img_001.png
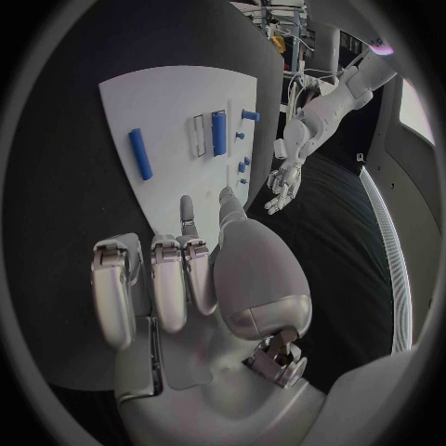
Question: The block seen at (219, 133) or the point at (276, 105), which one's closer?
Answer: block seen at (219, 133)

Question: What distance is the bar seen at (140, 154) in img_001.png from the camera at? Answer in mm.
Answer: 116

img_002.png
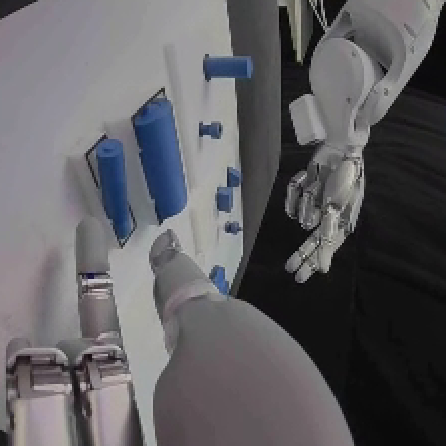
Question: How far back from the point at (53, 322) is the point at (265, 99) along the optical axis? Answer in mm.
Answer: 447

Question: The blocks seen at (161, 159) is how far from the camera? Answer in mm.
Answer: 165

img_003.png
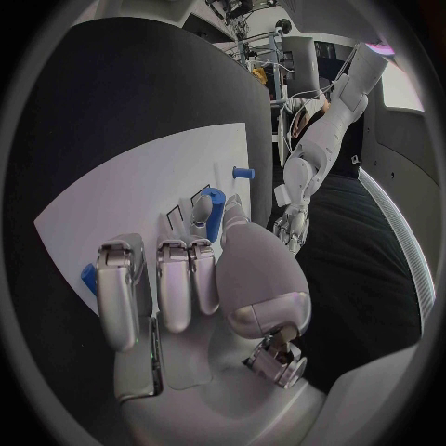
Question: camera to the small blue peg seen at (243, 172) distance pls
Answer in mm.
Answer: 240

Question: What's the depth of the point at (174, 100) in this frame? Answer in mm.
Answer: 124

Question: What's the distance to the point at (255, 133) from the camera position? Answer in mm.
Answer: 366

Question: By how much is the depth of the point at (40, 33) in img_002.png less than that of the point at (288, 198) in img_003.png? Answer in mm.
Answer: 221

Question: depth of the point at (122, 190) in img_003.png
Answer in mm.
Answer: 96

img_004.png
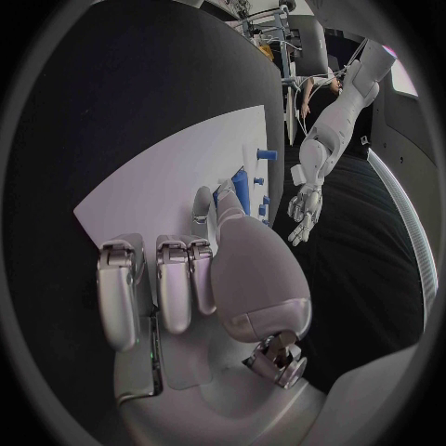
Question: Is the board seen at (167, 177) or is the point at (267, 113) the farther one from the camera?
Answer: point at (267, 113)

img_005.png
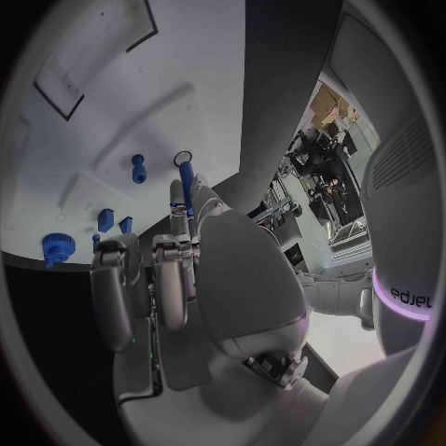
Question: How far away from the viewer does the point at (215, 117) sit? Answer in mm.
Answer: 115

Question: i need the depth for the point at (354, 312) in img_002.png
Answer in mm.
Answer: 888

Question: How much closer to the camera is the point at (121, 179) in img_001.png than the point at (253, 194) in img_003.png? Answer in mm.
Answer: 283

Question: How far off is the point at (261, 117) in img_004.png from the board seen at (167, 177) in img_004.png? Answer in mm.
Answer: 285

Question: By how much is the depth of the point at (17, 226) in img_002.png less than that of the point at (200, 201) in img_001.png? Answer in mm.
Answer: 166

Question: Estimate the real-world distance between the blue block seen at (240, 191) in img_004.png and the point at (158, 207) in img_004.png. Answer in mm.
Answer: 110

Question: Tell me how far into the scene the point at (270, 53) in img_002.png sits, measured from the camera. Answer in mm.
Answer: 570

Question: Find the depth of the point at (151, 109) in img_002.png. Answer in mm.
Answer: 161

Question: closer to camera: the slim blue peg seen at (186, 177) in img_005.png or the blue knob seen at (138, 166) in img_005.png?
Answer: blue knob

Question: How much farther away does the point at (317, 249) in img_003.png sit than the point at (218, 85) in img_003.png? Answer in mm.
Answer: 693

